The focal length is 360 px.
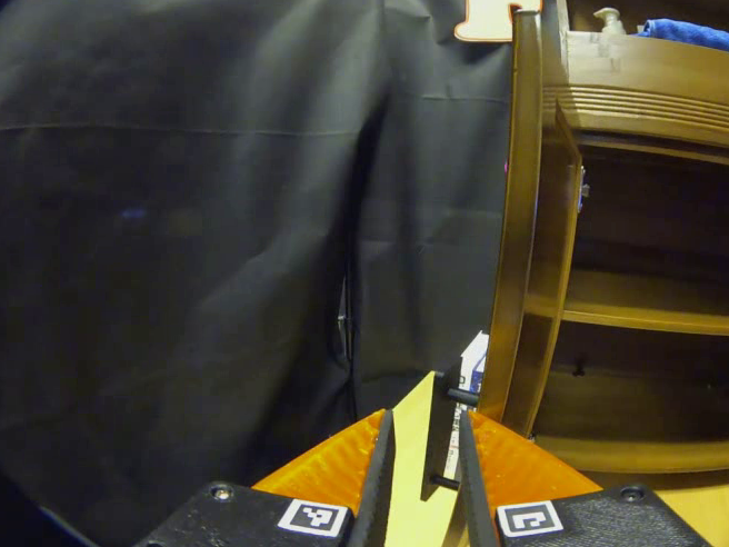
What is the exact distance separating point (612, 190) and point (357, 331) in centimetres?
64.4

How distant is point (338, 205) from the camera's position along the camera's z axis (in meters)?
0.62

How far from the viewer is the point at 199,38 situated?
1.194ft

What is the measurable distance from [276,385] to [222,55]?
637mm

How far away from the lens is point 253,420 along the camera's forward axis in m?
0.61

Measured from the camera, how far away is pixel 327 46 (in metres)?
0.54

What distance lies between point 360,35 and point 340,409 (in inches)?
39.30

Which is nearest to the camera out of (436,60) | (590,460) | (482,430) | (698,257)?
(482,430)

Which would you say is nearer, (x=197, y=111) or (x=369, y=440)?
(x=369, y=440)

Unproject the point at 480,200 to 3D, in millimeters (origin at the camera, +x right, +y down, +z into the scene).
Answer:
(258, -186, 750)

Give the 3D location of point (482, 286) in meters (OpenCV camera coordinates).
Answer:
(0.272, 0.036, 0.788)

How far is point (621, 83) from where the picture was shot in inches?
9.84

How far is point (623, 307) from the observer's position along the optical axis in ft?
1.17

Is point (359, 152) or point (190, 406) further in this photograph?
point (359, 152)

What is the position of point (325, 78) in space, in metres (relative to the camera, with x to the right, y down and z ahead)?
(-0.089, -0.393, 0.552)

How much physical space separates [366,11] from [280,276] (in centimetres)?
67.2

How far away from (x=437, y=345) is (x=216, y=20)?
903 millimetres

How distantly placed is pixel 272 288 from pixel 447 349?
0.49 m

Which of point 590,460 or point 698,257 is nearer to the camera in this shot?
point 590,460

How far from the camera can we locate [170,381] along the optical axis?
1.542 feet

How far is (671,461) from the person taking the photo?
282 mm

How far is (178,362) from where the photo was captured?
1.565ft

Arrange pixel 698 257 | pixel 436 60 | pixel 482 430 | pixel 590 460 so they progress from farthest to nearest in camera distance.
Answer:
1. pixel 436 60
2. pixel 698 257
3. pixel 590 460
4. pixel 482 430
